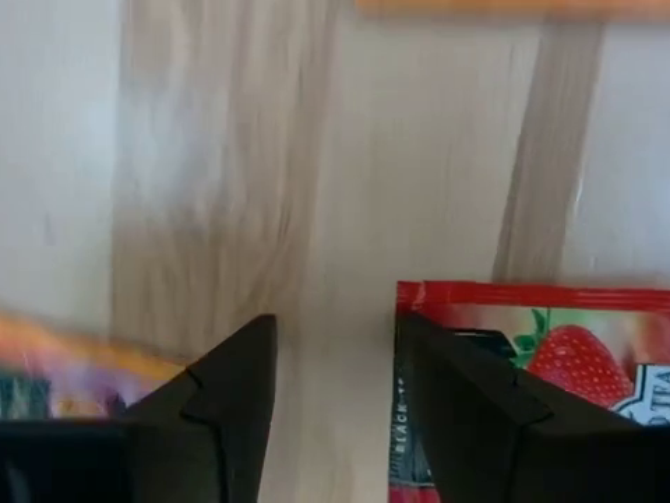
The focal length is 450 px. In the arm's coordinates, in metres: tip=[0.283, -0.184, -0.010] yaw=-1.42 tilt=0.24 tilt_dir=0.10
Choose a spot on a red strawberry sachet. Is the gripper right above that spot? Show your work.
Red strawberry sachet: pixel (639, 348)
Spot straight below the gripper: (342, 336)
Error right in the image ≈ 0.065 m
Error up in the image ≈ 0.000 m
Image right, in the arm's axes = (cos(yaw), sin(yaw)) = (cos(-1.42), sin(-1.42)) = (0.150, -0.989)
Image up, in the arm's axes = (-sin(yaw), cos(yaw)) = (0.989, 0.150)
Move = error right × image right + error up × image up = 0.065 × (0.150, -0.989) + 0.000 × (0.989, 0.150) = (0.010, -0.064) m
Target = tip + move = (0.283, -0.184) + (0.010, -0.064) = (0.293, -0.248) m
Distance to move = √(0.010² + (-0.064)²) = 0.065 m
Lined up (within 0.02 m)? 0.065 ≥ 0.02, so no
